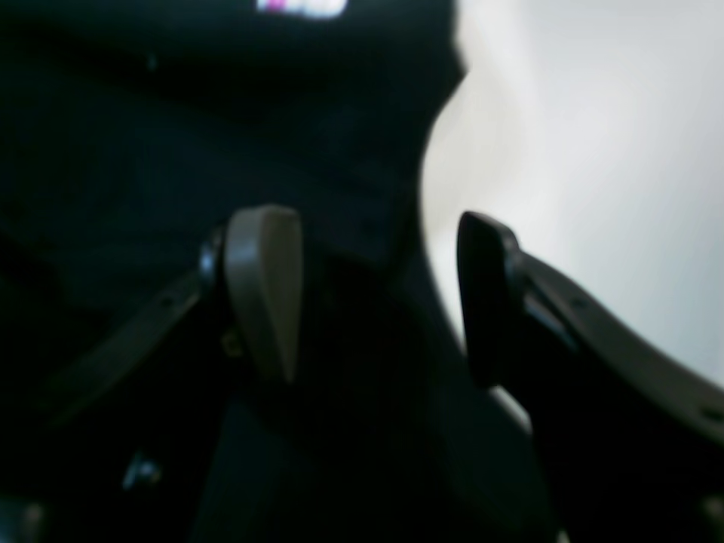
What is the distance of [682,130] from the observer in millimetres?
180

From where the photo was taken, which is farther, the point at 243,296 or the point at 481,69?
the point at 481,69

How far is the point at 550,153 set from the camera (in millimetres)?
167

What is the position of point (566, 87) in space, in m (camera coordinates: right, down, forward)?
(0.088, -0.079, 0.174)

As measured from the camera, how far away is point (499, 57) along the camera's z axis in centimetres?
17.1

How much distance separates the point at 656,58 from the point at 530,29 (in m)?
0.064

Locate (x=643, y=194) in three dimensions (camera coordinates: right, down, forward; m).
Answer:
(0.120, -0.033, 0.171)

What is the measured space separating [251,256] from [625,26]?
0.207 meters

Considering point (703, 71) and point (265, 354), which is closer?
point (265, 354)

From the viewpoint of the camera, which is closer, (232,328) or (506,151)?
(232,328)

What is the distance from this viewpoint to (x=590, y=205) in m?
0.166

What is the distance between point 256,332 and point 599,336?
0.063m

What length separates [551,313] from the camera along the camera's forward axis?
7.5cm

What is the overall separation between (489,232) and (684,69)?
0.175m

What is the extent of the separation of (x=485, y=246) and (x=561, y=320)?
2.8 cm

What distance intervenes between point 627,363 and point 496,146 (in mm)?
122

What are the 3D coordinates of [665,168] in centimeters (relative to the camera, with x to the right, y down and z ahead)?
(13.3, -4.5, 17.5)

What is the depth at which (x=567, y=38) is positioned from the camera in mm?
178

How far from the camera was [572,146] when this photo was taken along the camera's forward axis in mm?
169

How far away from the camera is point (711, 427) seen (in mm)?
48

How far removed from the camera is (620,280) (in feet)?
0.536
